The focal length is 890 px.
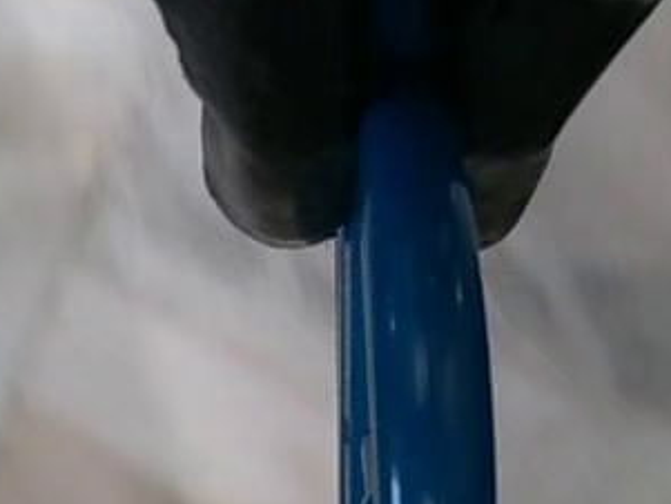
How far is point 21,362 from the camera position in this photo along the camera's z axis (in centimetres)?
64.5

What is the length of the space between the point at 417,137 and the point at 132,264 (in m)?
0.593

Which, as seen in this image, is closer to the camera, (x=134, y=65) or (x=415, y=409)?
(x=415, y=409)

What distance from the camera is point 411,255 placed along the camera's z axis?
68 millimetres

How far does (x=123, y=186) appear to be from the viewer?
2.086ft

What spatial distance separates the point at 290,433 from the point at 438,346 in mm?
620

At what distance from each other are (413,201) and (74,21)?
60.3 cm

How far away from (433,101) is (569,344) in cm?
66.9

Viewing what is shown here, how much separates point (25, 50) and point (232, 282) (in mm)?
215

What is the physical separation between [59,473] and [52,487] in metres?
0.012

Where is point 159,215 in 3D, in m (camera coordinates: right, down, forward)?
(-0.126, -0.027, 0.640)

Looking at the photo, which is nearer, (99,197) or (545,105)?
(545,105)

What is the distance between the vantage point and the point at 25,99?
0.622m

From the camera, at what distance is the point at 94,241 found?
0.638 m

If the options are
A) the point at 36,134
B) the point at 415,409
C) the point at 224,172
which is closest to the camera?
the point at 415,409

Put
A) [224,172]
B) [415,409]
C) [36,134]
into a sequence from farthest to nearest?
1. [36,134]
2. [224,172]
3. [415,409]

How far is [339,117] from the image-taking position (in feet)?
0.239

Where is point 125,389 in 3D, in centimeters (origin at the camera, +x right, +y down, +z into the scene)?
(-15.5, 10.1, 65.4)

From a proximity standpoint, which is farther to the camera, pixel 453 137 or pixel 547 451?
pixel 547 451

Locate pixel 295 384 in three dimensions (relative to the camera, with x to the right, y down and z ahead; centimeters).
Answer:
(-3.0, 10.0, 66.5)

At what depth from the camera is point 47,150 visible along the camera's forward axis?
628 mm

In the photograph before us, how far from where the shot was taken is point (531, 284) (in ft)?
2.268

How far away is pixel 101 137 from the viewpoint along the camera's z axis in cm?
63.1
